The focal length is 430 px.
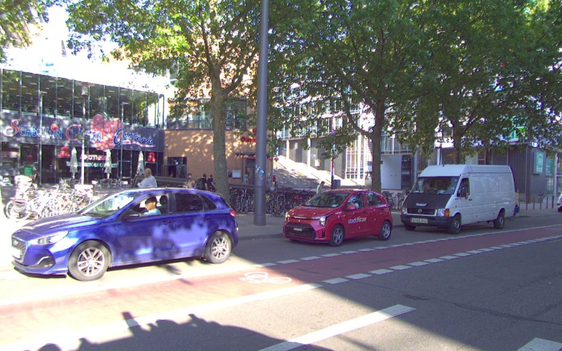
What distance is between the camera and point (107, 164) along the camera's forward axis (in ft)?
124

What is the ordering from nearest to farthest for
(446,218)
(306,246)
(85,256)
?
(85,256), (306,246), (446,218)

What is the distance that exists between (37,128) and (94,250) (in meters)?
35.3

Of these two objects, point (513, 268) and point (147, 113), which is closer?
point (513, 268)

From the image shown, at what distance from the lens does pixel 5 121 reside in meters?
34.5

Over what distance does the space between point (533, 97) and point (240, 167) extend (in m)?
25.4

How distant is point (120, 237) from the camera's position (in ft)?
22.5

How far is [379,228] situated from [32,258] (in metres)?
9.44

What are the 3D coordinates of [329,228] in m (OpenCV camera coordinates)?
(1.20, 1.30, 11.17)

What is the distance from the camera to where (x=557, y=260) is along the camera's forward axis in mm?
9802

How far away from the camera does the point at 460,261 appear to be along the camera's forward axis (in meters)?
9.27

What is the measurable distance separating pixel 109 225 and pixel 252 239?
18.6 feet

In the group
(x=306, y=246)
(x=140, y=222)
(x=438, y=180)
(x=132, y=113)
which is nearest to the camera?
(x=140, y=222)

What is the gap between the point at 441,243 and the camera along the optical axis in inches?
486

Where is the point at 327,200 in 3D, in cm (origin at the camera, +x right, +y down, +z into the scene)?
(139, 75, 1344)

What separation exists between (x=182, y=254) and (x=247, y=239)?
4314 millimetres

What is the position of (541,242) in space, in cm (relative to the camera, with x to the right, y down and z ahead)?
(732, 185, 1310)

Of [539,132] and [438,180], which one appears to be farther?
[539,132]

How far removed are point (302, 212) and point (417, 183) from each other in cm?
742

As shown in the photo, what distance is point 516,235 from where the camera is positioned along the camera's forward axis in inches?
582

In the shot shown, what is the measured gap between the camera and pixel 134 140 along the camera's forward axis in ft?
140

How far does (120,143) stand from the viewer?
134ft

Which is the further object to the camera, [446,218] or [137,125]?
[137,125]
